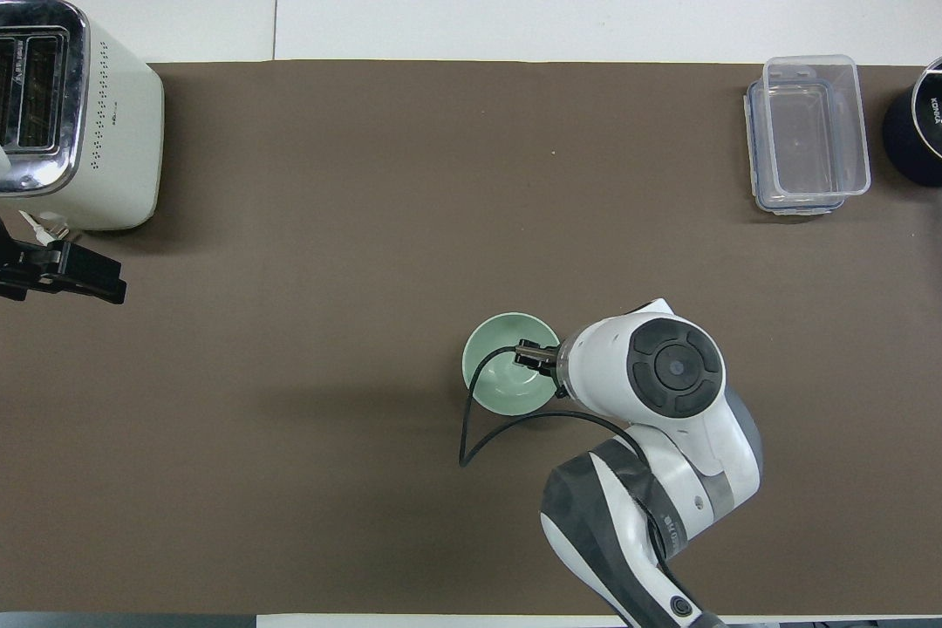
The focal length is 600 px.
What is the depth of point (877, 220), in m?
0.875
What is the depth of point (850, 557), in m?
0.817
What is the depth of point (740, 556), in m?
0.818
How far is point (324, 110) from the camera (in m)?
0.895
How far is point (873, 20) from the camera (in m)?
0.913
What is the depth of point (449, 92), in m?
0.893
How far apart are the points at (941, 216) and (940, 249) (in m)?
0.048
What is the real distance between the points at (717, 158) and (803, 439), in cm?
42.3
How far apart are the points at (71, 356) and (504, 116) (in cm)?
71.2
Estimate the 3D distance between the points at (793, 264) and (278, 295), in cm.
74.6
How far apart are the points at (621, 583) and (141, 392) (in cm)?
75.1
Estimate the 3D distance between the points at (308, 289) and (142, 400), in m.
0.277
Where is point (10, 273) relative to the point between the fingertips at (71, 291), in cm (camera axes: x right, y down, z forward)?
2.5, -1.0, -9.3
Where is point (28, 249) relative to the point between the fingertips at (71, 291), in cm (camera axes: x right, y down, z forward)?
3.8, -2.8, -9.4
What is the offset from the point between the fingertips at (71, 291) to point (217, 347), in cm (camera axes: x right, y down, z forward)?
-2.5, 6.8, 30.7
